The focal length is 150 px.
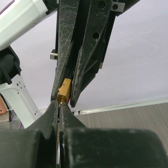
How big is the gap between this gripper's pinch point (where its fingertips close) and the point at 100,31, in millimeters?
90

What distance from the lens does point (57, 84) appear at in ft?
0.521

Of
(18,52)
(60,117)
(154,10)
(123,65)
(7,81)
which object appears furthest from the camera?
(123,65)

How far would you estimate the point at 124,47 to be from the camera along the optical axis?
26.97 inches

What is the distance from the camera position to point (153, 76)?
75.9cm

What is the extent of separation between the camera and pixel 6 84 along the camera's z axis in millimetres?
354

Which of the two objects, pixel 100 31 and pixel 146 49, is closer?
pixel 100 31

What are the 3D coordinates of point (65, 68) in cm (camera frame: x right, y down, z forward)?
(-2.1, -1.6, 16.3)

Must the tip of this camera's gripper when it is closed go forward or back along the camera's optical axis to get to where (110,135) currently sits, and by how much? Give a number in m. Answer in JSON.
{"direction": "back", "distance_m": 0.112}

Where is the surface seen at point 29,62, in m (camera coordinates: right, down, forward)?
(-0.256, -0.102, 0.689)

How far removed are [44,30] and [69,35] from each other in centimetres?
51.3

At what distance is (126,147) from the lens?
3.3 cm

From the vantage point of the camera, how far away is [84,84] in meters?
0.196

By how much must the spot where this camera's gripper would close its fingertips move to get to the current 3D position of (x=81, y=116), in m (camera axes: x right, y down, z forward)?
(0.009, 0.132, 0.575)

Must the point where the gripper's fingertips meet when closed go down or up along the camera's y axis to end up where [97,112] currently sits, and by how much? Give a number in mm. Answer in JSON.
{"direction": "down", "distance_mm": 114}

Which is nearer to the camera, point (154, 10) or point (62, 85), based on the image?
point (62, 85)

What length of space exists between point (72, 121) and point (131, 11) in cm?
63.6

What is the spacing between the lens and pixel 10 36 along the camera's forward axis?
29.1 centimetres

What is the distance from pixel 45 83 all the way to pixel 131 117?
1.393 ft

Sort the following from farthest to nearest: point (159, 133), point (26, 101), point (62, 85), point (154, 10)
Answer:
point (154, 10) → point (159, 133) → point (26, 101) → point (62, 85)

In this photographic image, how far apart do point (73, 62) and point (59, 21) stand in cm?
4.8

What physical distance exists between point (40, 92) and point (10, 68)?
41.6 cm

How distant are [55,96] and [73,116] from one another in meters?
0.061

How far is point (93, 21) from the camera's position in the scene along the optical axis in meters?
0.164

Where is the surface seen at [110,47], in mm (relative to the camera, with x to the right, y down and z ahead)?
(110, -157, 683)

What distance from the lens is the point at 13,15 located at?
0.268 meters

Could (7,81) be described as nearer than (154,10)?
Yes
